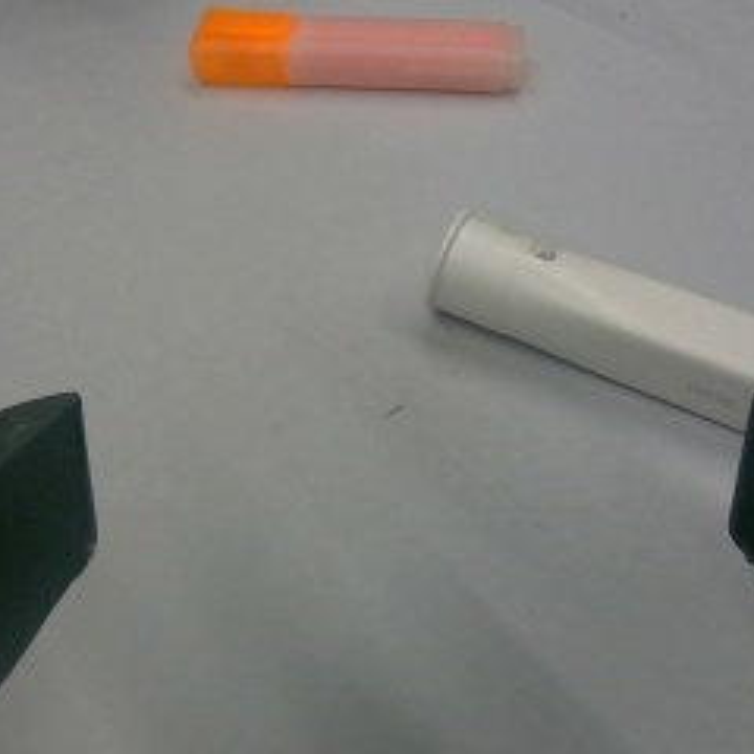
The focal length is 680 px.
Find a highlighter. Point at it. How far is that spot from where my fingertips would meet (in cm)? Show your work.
Where the fingertips would meet: at (404, 428), depth: about 11.2 cm
Highlighter: at (359, 51), depth: about 23.0 cm
Forward = object depth - fingertip depth = 23.0 - 11.2 = 11.8 cm
Right of the fingertips: about -0.5 cm
Down from the fingertips: about -11.8 cm
Distance = sqrt(forward^2 + right^2 + down^2) = sqrt(11.8^2 + (-0.5)^2 + (-11.8)^2) = 16.7 cm
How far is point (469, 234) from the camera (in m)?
0.16
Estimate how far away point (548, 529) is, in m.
0.15
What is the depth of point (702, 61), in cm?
24.1
